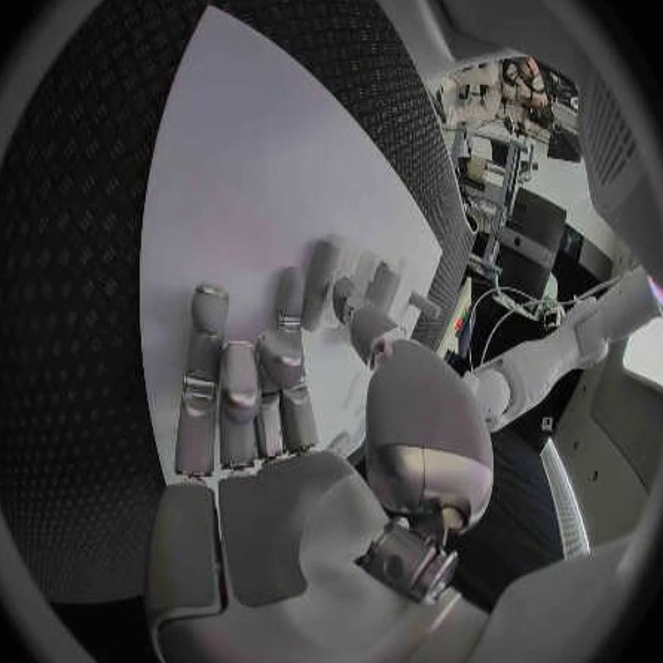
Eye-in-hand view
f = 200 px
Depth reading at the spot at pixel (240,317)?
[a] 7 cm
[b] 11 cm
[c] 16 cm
[b]
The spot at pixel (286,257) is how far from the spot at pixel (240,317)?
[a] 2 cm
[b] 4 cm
[b]
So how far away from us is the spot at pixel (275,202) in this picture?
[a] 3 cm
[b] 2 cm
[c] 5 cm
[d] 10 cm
[d]
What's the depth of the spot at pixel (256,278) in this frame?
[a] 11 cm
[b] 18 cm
[a]
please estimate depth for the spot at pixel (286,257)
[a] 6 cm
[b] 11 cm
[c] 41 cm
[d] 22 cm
[b]
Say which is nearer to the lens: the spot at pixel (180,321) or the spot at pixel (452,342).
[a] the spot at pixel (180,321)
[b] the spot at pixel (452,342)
[a]
